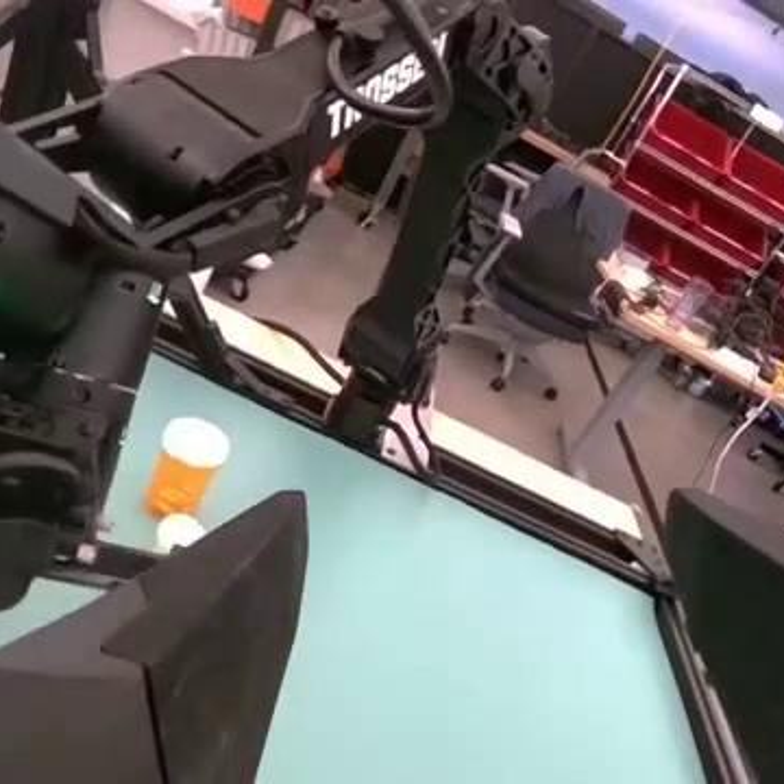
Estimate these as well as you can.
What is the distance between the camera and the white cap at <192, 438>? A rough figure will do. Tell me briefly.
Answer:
It's roughly 498 millimetres from the lens.
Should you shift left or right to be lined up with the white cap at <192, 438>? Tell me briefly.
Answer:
Left.
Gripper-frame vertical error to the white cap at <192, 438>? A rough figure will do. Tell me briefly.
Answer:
Move 148 millimetres down.
